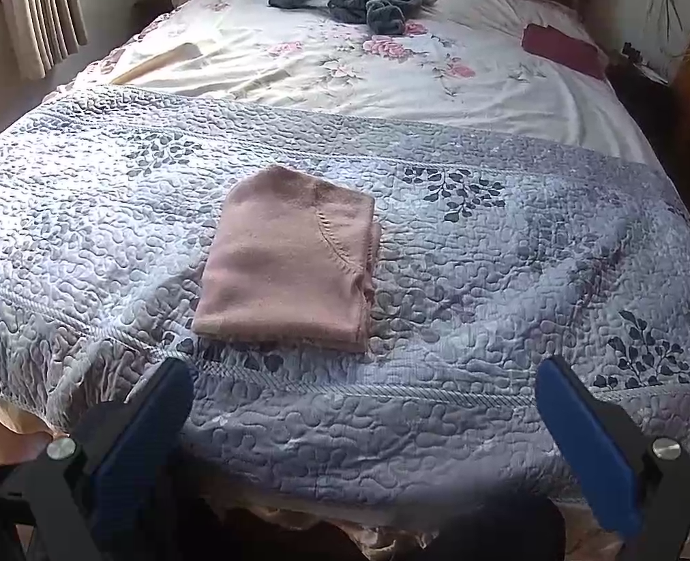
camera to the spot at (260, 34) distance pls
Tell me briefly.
Relative to the camera, the spot at (260, 34) sits at a depth of 1165 mm.
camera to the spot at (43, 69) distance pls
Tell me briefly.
Relative to the camera, the spot at (43, 69) sits at a depth of 1116 mm.
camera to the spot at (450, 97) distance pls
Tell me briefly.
Relative to the camera, the spot at (450, 97) sits at a depth of 978 mm.
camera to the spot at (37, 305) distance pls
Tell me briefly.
Relative to the camera, the spot at (37, 305) sits at a depth of 508 mm.
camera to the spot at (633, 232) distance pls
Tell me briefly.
Relative to the camera, the spot at (633, 232) sits at a depth of 655 mm.
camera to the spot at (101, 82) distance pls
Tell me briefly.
Relative to the camera, the spot at (101, 82) sits at a depth of 933 mm.
